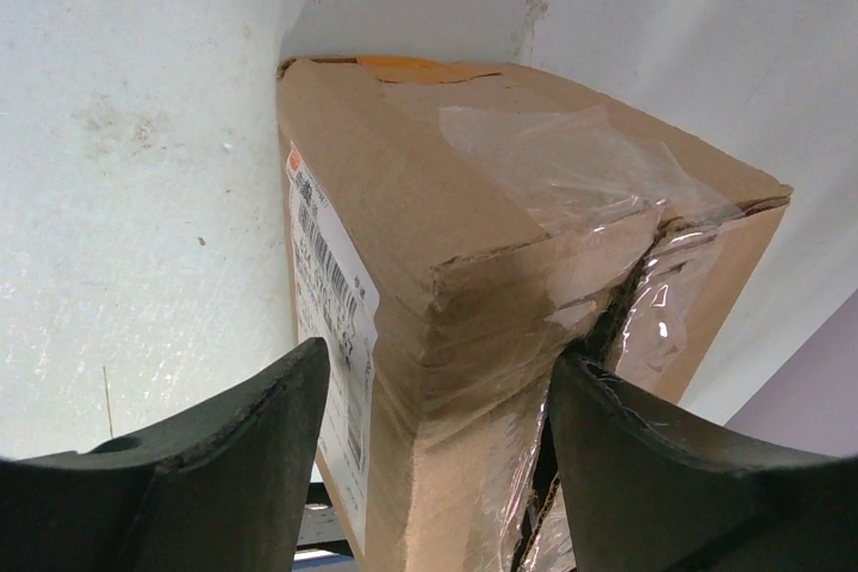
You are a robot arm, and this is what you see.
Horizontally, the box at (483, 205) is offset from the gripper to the right.
